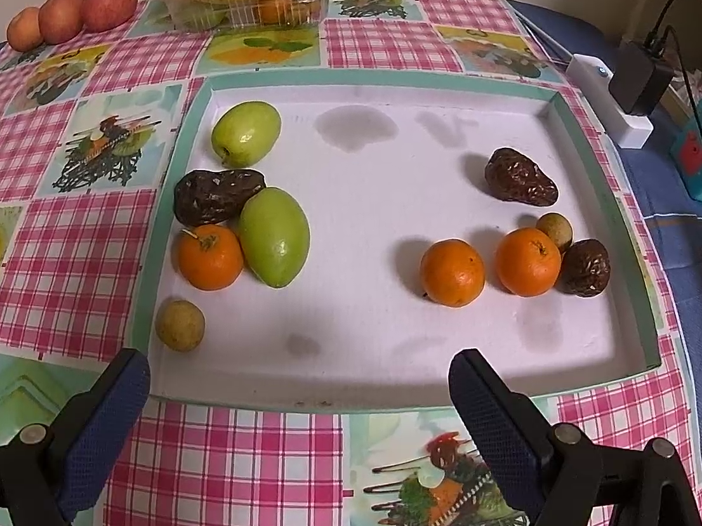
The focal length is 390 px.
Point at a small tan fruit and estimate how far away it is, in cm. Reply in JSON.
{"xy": [179, 325], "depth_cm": 18.5}
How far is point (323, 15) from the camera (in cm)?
35.9
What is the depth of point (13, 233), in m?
0.251
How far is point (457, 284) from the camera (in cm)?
18.0
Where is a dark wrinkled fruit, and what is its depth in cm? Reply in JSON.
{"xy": [515, 177], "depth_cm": 21.1}
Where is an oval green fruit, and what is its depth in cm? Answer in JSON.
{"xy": [271, 223], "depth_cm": 19.5}
